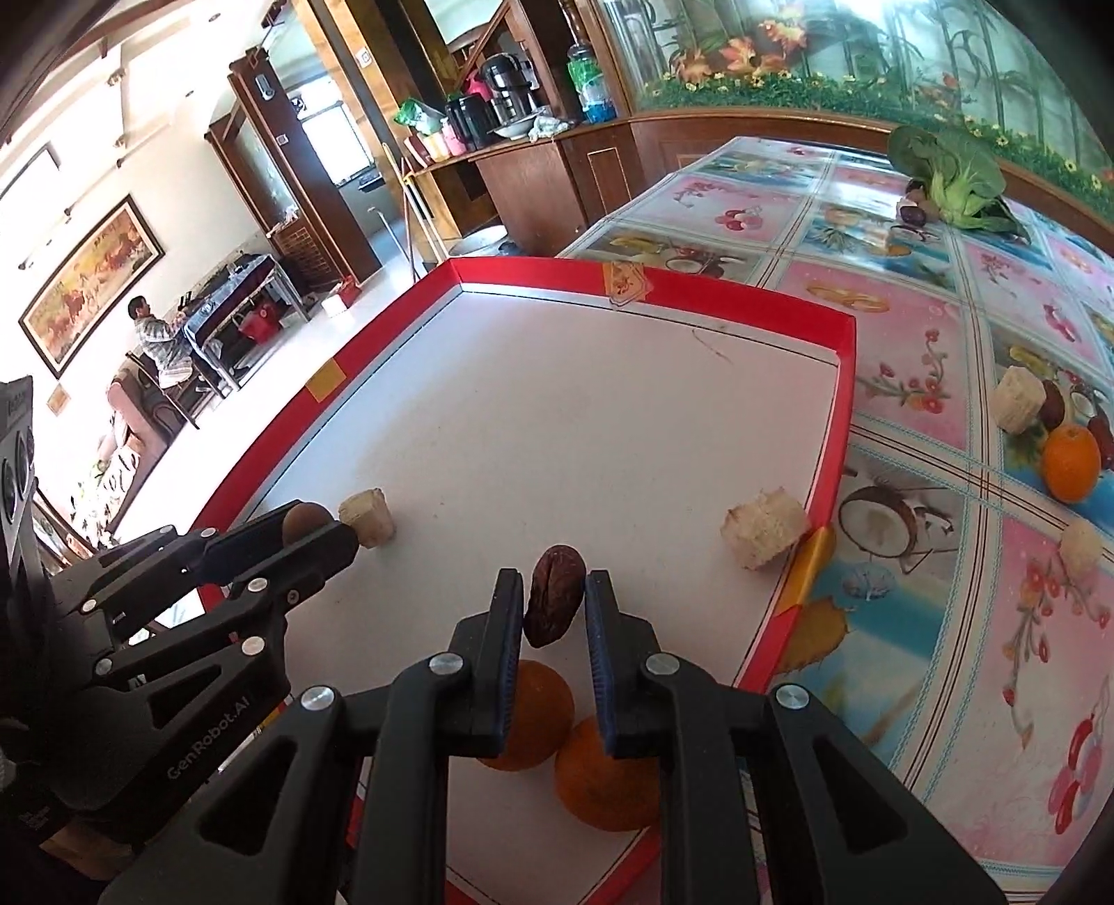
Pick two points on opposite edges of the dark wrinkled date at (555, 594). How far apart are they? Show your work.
Actual size ≈ 2.9 cm
Edge pixels: (546, 645), (565, 545)
Size in the image = √((565 - 546)² + (645 - 545)²) = 102 px
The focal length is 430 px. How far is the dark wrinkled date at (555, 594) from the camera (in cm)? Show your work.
Depth = focal length × actual size / size in the image = 430 × 2.9 / 102 = 12.2 cm
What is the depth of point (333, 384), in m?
0.224
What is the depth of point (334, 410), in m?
0.228
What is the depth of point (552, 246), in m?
1.396
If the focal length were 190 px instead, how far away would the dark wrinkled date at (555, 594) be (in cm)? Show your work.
Depth = focal length × actual size / size in the image = 190 × 2.9 / 102 = 5.4 cm
